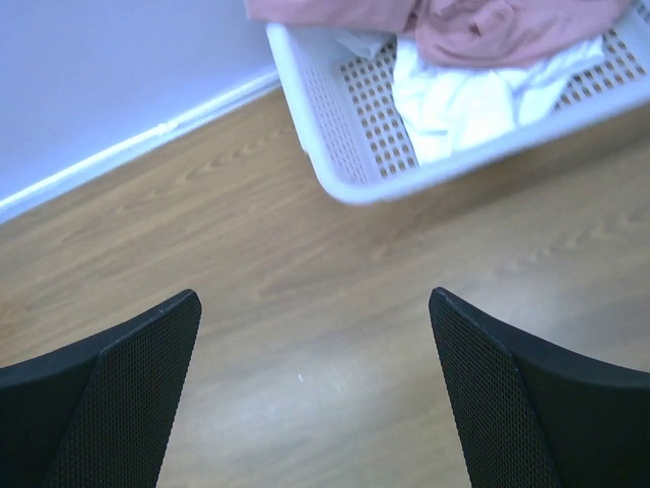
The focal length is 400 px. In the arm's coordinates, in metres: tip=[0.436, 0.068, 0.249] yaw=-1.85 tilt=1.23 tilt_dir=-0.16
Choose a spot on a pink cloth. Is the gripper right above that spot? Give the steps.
Pink cloth: pixel (457, 33)
Where the gripper would land: (397, 349)
Offset right in the picture ≈ 0.081 m
Offset up in the picture ≈ 0.268 m
Picture right, in the arm's axes = (cos(yaw), sin(yaw)) = (cos(-1.85), sin(-1.85)) = (-0.276, -0.961)
Picture up, in the arm's axes = (-sin(yaw), cos(yaw)) = (0.961, -0.276)
Move = offset right · picture right + offset up · picture up = 0.081 · (-0.276, -0.961) + 0.268 · (0.961, -0.276) = (0.235, -0.152) m
Target = tip + move = (0.436, 0.068) + (0.235, -0.152) = (0.671, -0.084) m
Distance to move = √(0.235² + (-0.152)²) = 0.280 m
Lined up (within 0.02 m)? 0.280 ≥ 0.02, so no
